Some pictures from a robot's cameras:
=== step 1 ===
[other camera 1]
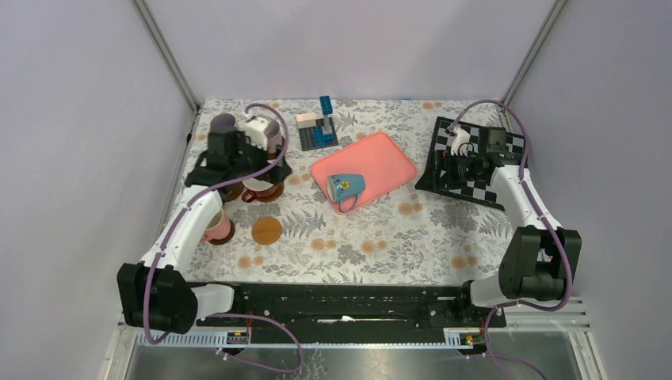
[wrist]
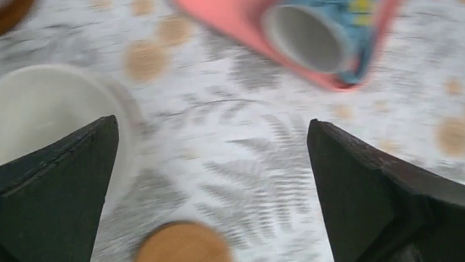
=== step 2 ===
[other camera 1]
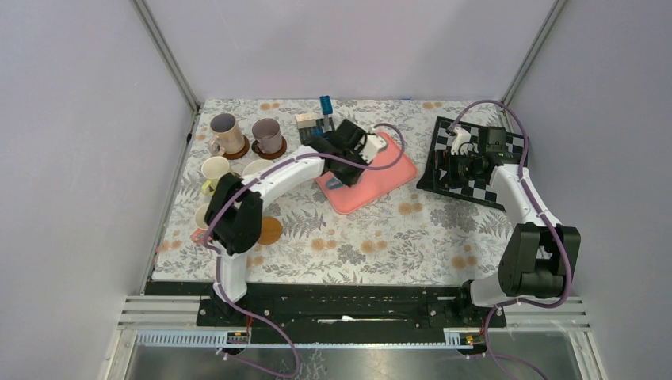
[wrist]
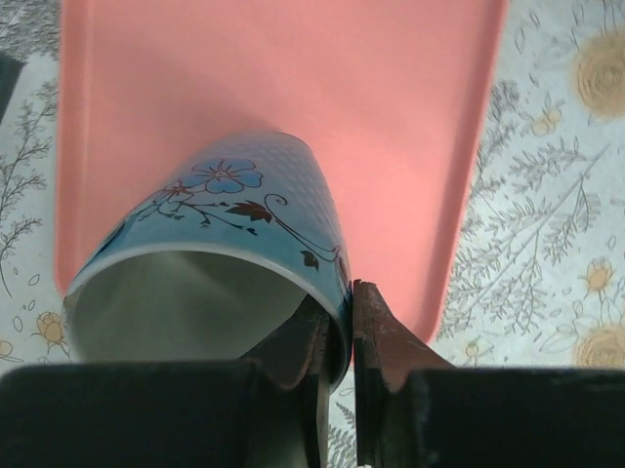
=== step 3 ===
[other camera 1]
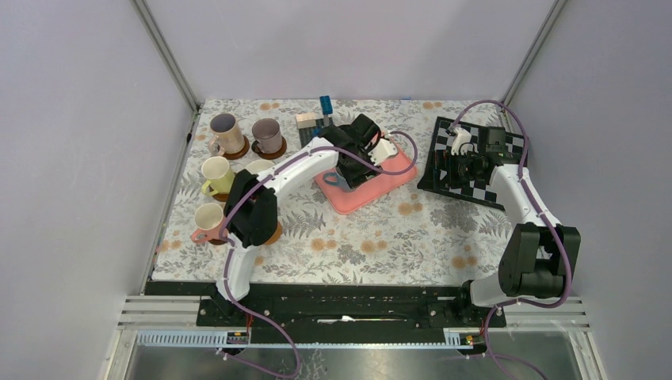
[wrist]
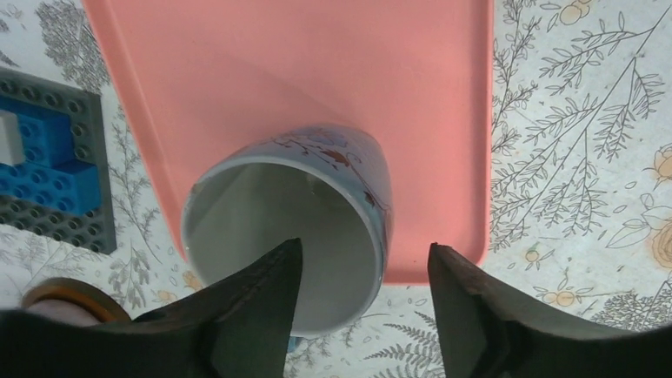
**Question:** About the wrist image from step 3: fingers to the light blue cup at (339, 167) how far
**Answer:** 39 mm

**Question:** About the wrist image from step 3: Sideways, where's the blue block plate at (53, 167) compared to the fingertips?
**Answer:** left by 207 mm

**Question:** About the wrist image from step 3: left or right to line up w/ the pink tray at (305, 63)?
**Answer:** left

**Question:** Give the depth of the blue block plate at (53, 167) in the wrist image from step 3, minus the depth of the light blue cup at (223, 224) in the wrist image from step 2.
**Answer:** 140 mm

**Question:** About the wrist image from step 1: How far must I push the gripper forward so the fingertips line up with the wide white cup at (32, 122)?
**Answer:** 91 mm

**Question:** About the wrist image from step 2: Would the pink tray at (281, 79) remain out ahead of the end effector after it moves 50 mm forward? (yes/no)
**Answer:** yes

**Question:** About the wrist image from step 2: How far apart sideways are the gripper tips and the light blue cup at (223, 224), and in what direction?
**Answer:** left by 30 mm

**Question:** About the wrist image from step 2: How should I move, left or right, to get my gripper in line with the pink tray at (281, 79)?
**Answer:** left

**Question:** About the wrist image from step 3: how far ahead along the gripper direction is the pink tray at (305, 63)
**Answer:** 117 mm

